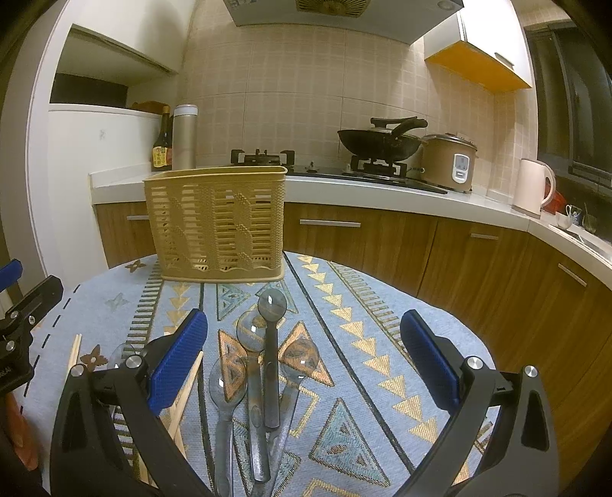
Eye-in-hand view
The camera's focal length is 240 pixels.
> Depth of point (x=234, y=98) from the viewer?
89.6 centimeters.
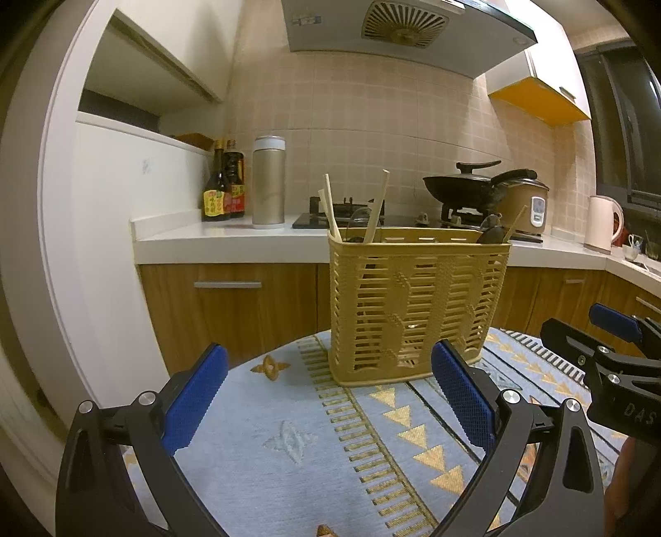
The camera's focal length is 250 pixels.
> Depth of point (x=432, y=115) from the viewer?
89.8 centimeters.
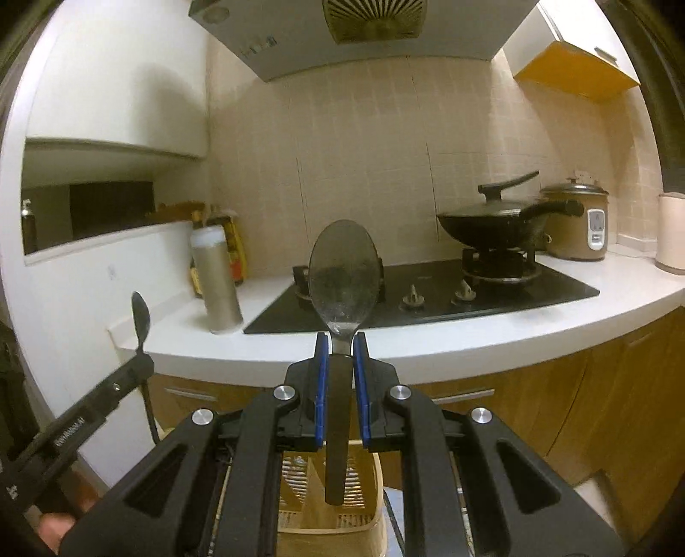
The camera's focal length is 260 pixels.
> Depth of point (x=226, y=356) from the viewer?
38.0 centimeters.
